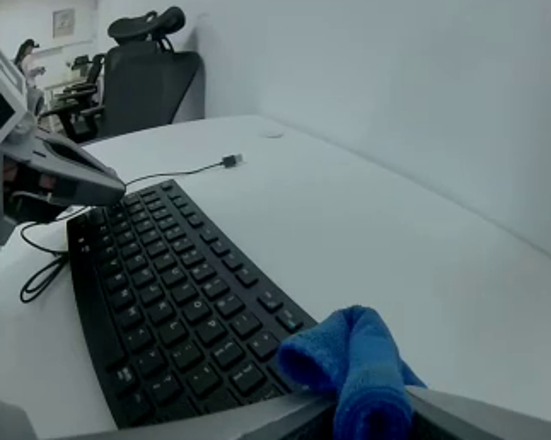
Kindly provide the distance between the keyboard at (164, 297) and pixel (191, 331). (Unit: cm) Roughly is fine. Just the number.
4
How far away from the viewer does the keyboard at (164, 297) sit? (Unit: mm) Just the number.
183
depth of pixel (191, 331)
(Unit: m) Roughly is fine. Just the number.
0.16
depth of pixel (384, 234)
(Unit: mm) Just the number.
276
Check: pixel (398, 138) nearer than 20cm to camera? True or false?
false
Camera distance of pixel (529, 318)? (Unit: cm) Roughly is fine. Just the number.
16
